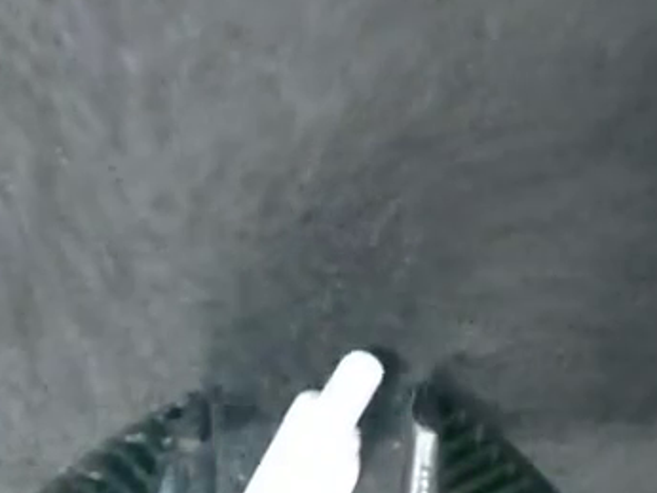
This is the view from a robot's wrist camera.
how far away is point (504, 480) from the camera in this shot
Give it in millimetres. Somewhere near 106 mm.
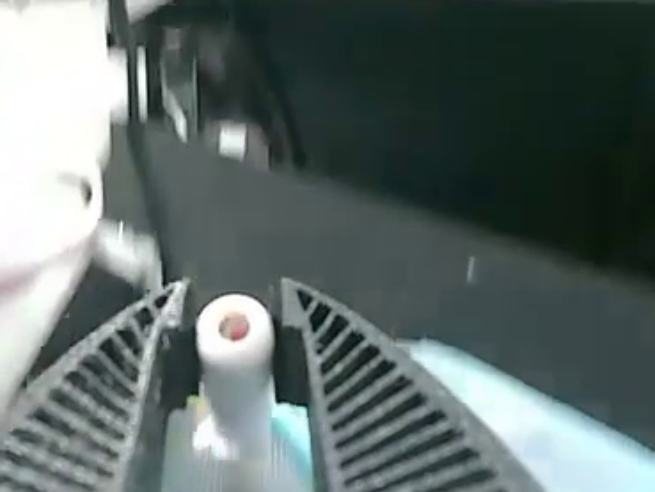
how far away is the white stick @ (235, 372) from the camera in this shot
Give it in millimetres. Somewhere near 123 mm.
